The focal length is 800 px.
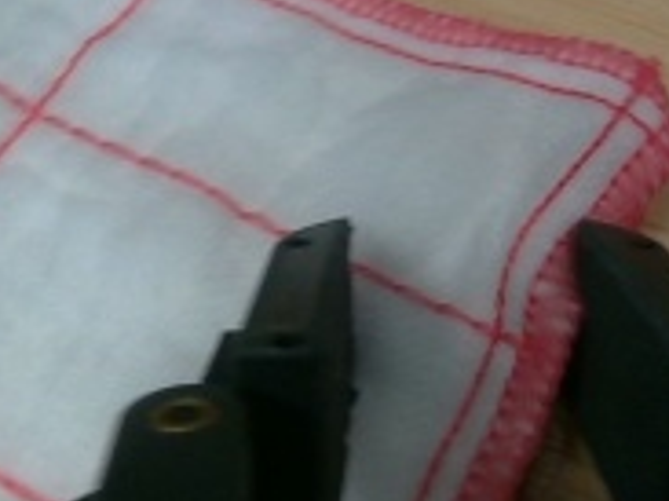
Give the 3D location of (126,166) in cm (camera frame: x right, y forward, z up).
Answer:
(-3.1, 12.1, 1.3)

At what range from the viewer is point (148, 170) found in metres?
0.120

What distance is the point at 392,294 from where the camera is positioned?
93 mm

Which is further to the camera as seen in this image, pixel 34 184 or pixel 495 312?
pixel 34 184

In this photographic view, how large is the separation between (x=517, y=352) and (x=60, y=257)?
0.216 ft

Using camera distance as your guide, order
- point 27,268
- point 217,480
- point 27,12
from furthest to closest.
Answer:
point 27,12, point 27,268, point 217,480

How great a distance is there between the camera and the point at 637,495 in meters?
0.076

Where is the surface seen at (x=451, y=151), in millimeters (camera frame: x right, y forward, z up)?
(15, 99, 12)

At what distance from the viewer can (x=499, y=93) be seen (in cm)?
10.2

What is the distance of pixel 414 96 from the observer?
10.5 centimetres

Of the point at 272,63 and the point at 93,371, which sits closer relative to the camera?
the point at 93,371

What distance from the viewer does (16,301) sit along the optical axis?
0.112m

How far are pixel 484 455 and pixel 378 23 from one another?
7.1 cm

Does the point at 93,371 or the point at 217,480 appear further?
the point at 93,371

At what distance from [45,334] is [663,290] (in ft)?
0.259

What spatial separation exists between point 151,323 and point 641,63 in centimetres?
7.0

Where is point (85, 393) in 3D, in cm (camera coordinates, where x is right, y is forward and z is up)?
(-3.1, 10.0, -1.8)

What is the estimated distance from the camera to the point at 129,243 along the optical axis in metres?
0.114

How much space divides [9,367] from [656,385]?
0.081 metres

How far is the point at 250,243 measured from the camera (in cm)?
9.9

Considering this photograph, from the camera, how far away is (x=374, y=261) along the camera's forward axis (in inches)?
3.76

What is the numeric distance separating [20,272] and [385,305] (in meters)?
0.054

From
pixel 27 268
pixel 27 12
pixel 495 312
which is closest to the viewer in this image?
pixel 495 312
